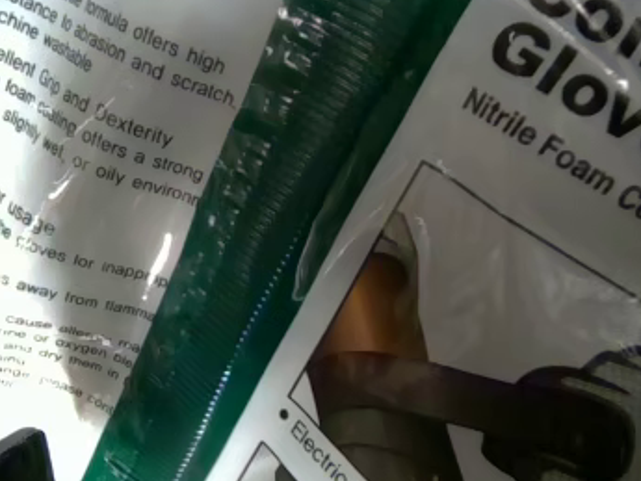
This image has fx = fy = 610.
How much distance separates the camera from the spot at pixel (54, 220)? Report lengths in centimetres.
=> 8.4 centimetres.
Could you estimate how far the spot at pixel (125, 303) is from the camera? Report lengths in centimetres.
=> 8.9 centimetres.
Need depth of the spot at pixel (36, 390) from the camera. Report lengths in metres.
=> 0.096 metres.
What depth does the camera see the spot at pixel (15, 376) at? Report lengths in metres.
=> 0.095 metres.
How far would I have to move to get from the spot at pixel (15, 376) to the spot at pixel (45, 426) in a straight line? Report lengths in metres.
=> 0.010 metres.
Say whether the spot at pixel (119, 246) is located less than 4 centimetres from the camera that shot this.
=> Nope.
